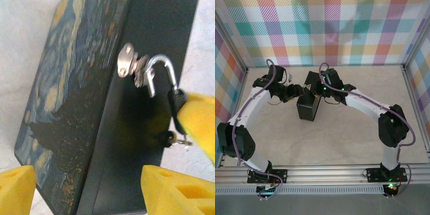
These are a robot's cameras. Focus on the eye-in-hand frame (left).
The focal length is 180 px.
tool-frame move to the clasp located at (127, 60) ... 2.8 cm right, 4.8 cm up, 5.8 cm forward
